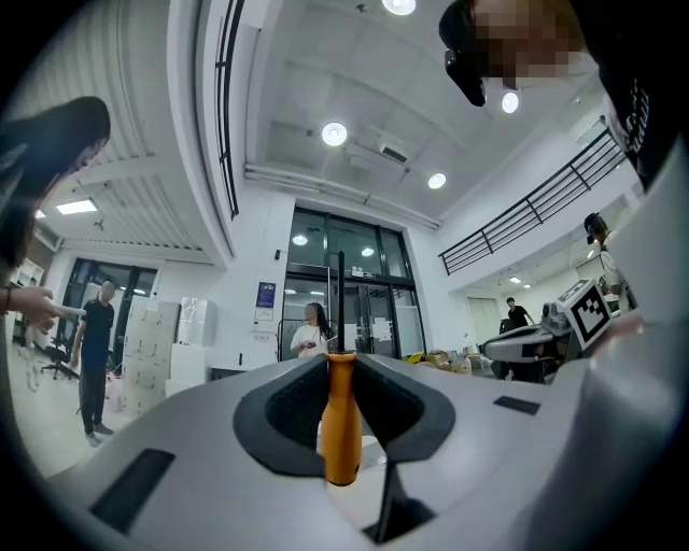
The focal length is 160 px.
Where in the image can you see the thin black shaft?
[341,301]

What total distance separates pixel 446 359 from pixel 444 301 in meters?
1.794

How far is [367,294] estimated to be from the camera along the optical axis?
12.226 ft

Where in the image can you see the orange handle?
(341, 421)

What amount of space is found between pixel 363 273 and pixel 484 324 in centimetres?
523.9

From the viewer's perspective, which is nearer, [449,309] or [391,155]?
[391,155]

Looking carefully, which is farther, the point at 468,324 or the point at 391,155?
the point at 468,324

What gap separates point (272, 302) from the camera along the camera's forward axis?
102.40 inches

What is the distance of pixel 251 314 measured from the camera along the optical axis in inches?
93.95

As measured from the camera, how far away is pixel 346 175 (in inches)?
164.79

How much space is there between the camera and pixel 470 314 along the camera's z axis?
14.808 feet

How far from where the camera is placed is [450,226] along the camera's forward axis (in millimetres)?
4685

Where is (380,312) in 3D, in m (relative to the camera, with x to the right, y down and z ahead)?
(0.930, 0.865, 3.668)

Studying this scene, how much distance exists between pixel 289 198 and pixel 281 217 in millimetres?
683

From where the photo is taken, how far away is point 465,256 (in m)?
4.082

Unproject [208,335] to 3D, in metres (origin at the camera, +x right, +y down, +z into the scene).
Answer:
(-1.883, 0.851, 1.855)

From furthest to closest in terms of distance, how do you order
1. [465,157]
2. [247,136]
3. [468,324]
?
[468,324], [465,157], [247,136]

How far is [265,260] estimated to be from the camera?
111.88 inches

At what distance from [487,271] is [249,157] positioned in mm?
6503
